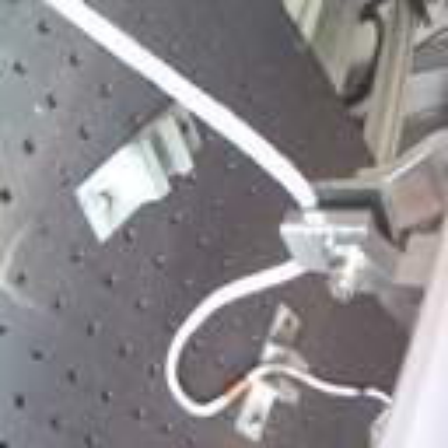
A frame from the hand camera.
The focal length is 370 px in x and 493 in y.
Lengthwise, the fixture at pixel (138,166) comes in at around 86 millimeters.
The fixture at pixel (138,166) appears at a camera distance of 215 millimeters.
The fixture at pixel (138,166) is roughly 37 millimeters across.
As the crow flies, the fixture at pixel (138,166) to the red-marked clip at pixel (271,376) is 172 millimeters.
The red-marked clip at pixel (271,376) lies at roughly 299 millimeters from the camera.
